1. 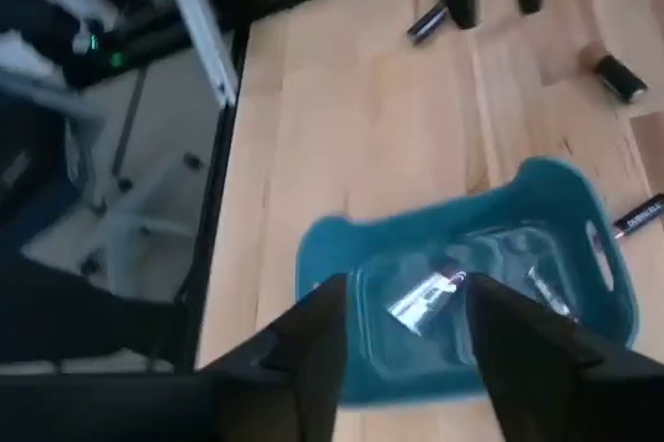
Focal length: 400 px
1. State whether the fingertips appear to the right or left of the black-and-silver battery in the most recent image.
left
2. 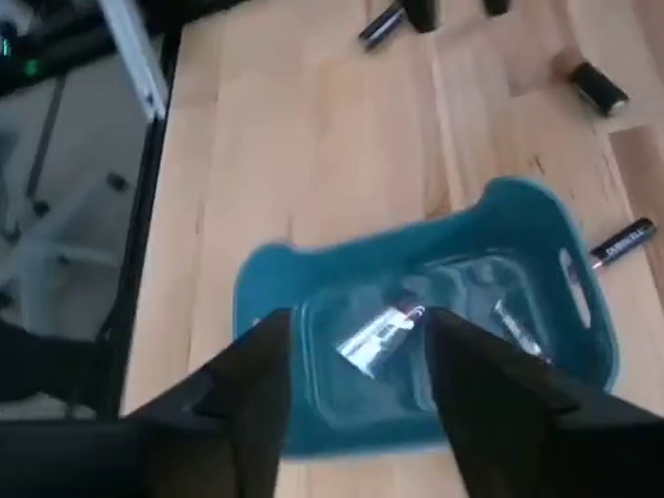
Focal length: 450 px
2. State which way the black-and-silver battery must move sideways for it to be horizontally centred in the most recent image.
left
